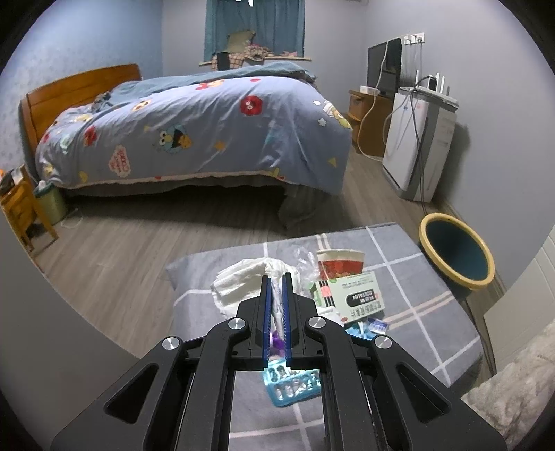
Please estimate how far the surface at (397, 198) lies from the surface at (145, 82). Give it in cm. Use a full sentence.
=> Between the surface at (397, 198) and the surface at (145, 82), the distance is 190.9 centimetres.
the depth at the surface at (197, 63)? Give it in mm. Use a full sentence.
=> Relative to the camera, the surface at (197, 63) sits at a depth of 2352 millimetres.
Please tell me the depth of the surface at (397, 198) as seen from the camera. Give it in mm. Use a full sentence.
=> In camera coordinates, the surface at (397, 198) has a depth of 1054 millimetres.
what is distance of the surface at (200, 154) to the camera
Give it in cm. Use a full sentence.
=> The distance between the lens and the surface at (200, 154) is 72.6 centimetres.
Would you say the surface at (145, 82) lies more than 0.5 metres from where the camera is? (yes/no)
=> yes
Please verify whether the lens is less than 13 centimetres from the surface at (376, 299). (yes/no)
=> no
